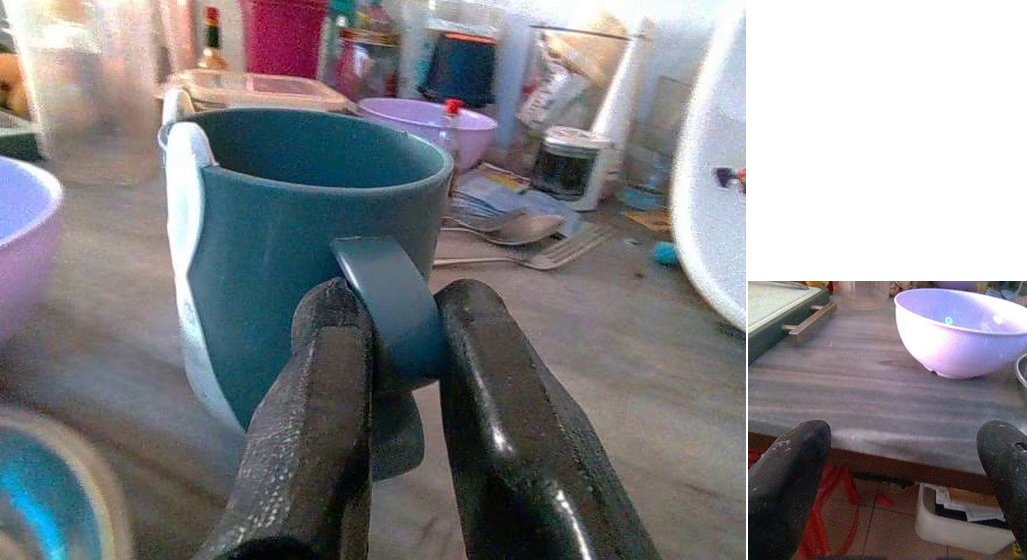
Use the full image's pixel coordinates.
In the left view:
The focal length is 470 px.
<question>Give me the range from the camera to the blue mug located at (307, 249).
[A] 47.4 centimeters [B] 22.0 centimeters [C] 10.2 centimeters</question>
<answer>C</answer>
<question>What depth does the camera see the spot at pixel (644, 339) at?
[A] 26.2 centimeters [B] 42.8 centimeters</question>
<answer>A</answer>
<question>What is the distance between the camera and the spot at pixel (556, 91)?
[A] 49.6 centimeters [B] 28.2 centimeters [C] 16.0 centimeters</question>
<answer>A</answer>
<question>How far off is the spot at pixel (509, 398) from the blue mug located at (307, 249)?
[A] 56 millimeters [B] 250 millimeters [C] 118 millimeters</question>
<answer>A</answer>
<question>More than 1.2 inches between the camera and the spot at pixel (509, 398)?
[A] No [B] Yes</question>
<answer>B</answer>
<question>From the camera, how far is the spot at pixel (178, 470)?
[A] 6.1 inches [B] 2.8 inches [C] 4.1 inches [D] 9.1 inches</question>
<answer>A</answer>
